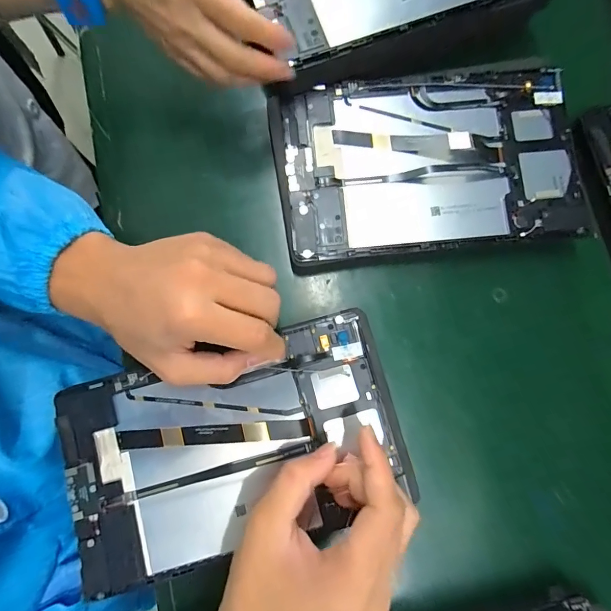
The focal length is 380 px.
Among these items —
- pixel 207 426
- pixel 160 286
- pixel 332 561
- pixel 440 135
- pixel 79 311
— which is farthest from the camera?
pixel 440 135

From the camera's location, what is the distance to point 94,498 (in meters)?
0.279

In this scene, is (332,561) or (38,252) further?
(38,252)

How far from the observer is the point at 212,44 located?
0.865ft

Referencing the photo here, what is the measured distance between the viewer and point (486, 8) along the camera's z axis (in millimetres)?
311

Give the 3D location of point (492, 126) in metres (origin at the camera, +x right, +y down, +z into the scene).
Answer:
(0.158, -0.151, 0.323)

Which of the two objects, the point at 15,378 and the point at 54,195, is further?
the point at 15,378

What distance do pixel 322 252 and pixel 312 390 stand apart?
0.109 m

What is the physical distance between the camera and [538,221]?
310mm

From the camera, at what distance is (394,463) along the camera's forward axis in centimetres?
28.9

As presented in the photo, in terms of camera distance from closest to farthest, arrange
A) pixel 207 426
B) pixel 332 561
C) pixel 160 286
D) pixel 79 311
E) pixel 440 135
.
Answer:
pixel 332 561, pixel 160 286, pixel 79 311, pixel 207 426, pixel 440 135

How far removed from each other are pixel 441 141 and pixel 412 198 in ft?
0.177

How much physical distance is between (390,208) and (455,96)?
117 mm

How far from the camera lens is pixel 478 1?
30.8 centimetres

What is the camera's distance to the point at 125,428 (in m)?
0.290

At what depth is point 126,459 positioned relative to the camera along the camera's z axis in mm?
288

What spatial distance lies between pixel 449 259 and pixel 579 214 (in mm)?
106

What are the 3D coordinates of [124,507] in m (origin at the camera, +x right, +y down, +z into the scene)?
(-0.133, 0.148, 0.280)

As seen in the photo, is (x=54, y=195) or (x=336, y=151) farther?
(x=336, y=151)

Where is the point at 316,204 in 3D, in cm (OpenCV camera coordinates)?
(0.9, -8.2, 31.2)

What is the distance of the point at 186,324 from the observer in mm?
223

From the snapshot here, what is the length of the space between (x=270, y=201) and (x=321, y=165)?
5.9 cm

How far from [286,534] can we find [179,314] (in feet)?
0.472
